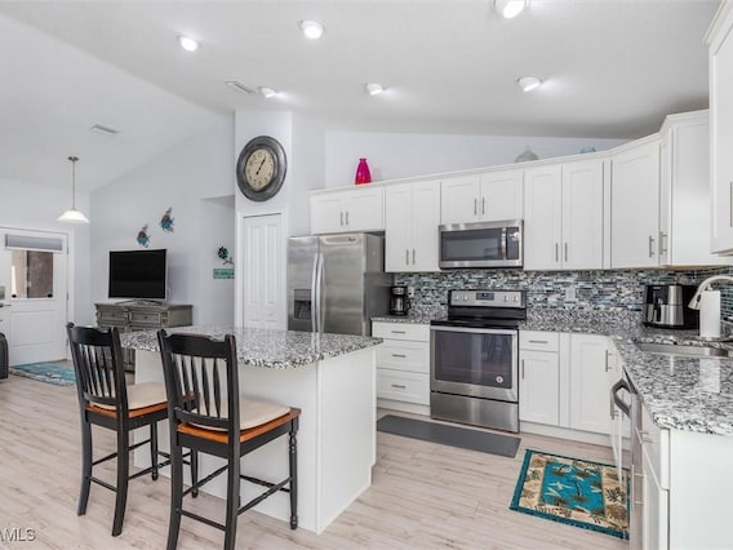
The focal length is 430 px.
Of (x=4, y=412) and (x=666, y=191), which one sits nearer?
(x=666, y=191)

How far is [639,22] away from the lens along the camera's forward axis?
2.19 m

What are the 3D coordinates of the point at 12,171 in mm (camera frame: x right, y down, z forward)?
(-4709, -1381, 5596)

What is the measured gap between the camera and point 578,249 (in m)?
3.48

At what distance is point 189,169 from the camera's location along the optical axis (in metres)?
5.64

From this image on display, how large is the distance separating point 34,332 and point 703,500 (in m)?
7.57

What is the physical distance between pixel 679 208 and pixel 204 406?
3.02m

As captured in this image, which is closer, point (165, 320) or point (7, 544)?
point (7, 544)

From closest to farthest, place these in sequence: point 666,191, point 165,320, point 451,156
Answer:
point 666,191 < point 451,156 < point 165,320

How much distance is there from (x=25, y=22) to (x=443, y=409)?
15.2 ft

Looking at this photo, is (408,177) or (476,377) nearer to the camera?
(476,377)

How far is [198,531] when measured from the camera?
2.09 metres

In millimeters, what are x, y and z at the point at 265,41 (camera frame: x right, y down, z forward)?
(-726, -1666, 3045)

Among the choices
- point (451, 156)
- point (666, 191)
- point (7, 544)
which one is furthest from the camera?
point (451, 156)

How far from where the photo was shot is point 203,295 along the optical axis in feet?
18.1

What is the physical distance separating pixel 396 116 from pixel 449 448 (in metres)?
2.97

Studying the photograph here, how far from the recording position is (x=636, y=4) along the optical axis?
2065 mm

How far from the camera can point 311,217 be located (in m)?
4.72

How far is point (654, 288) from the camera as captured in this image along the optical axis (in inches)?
122

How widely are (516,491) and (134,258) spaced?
5419 millimetres

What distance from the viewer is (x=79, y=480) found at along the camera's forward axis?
260cm

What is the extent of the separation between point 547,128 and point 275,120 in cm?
271

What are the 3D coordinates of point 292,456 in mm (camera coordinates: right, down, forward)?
(-361, 878, 2066)
